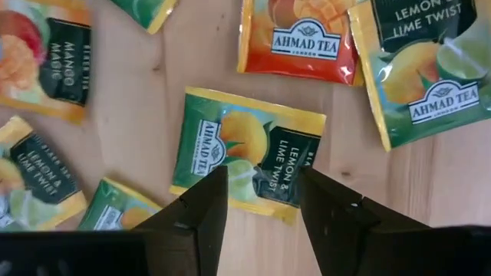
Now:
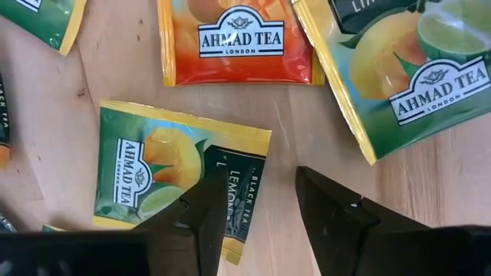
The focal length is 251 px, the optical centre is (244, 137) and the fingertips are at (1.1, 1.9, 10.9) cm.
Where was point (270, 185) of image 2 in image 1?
[320, 161]
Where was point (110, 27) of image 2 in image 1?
[195, 17]
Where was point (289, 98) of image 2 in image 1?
[333, 93]
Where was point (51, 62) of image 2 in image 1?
[135, 37]
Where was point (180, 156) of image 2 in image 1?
[250, 135]
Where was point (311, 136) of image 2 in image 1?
[344, 125]
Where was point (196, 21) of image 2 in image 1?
[272, 24]
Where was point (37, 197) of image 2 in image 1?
[97, 154]
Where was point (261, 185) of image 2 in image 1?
[316, 160]
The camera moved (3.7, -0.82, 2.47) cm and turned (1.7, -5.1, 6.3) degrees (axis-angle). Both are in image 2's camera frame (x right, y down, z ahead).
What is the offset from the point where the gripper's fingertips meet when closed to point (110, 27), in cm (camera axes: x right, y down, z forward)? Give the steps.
Match in image 1: (195, 17)
Lens distortion: small
Corrected for the turn = (195, 17) rotated by (-1.7, 5.1, -6.3) degrees = (206, 32)
Shift in x = 206 - 110 = 96 px
Pixels from centre = 206 - 244 = -38 px
Depth = (focal length × move right - pixels from centre × move ahead) / shift = (251 × 3.7 - (-38) × 2.47) / 96 = (928.7 - (-93.86)) / 96 = 1022.56 / 96 = 10.7 cm
Right of the camera = (x - centre x) × depth / focal length = (110 - 244) × 10.7 / 251 = -5.7 cm
Down from the camera = (y - centre y) × depth / focal length = (27 - 137) × 10.7 / 251 = -4.7 cm
Offset = (right, down, depth) - fingertips = (-5.7, -4.7, 10.7) - (1.1, 1.9, 10.9) = (-6.8, -6.6, -0.2) cm
Between the fingers? no
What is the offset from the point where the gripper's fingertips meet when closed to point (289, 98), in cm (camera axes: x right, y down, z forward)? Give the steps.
Match in image 1: (333, 93)
Lens distortion: small
Corrected for the turn = (333, 93) rotated by (-1.7, 5.1, -6.3) degrees = (353, 88)
Shift in x = 353 - 289 = 64 px
Pixels from centre = 353 - 244 = 109 px
Depth = (focal length × move right - pixels from centre × move ahead) / shift = (251 × 3.7 - 109 × 2.47) / 64 = (928.7 - 269.23) / 64 = 659.47 / 64 = 10.3 cm
Right of the camera = (x - centre x) × depth / focal length = (289 - 244) × 10.3 / 251 = 1.8 cm
Down from the camera = (y - centre y) × depth / focal length = (98 - 137) × 10.3 / 251 = -1.6 cm
Offset = (right, down, depth) - fingertips = (1.8, -1.6, 10.3) - (1.1, 1.9, 10.9) = (0.7, -3.5, -0.6) cm
Between the fingers? no
